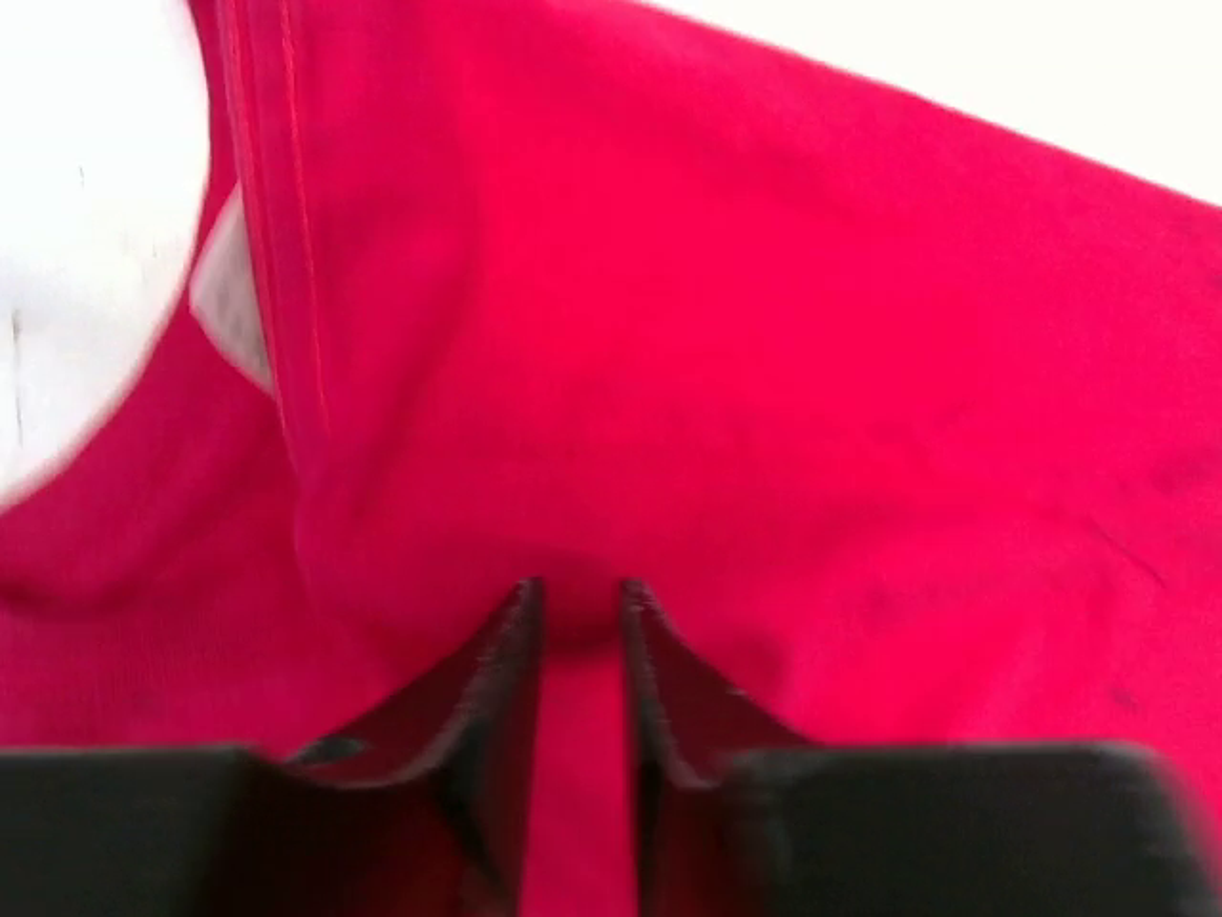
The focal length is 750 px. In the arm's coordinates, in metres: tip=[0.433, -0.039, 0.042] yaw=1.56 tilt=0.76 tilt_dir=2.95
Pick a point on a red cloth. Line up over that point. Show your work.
Red cloth: at (655, 297)
Where the gripper would land: (573, 568)
Offset right in the picture ≈ 0.017 m
Offset up in the picture ≈ 0.059 m
Picture right, in the arm's axes = (cos(yaw), sin(yaw)) = (cos(1.56), sin(1.56)) = (0.011, 1.000)
Picture up, in the arm's axes = (-sin(yaw), cos(yaw)) = (-1.000, 0.011)
Move = offset right × picture right + offset up × picture up = 0.017 × (0.011, 1.000) + 0.059 × (-1.000, 0.011) = (-0.059, 0.018) m
Goal = tip + move = (0.433, -0.039) + (-0.059, 0.018) = (0.374, -0.021) m
Distance to move = √((-0.059)² + 0.018²) = 0.062 m
Lined up before moving (within 0.02 m)? 0.062 ≥ 0.02, so no
